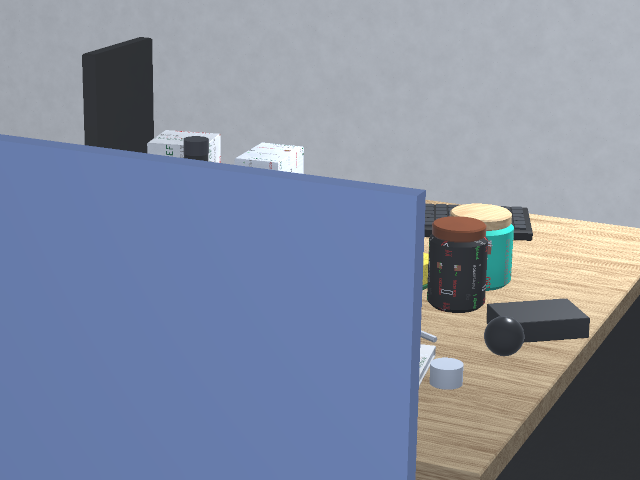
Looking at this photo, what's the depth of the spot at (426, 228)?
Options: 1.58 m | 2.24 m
2.24 m
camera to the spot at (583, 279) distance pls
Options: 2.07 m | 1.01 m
2.07 m
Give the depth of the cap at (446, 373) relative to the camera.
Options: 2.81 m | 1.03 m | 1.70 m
1.70 m
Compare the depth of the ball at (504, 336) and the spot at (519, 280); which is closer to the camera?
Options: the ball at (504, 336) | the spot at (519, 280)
the ball at (504, 336)
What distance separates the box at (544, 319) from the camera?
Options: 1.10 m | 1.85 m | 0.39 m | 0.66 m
1.85 m
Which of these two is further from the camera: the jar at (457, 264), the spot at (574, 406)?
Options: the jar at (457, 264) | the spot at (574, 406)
the spot at (574, 406)
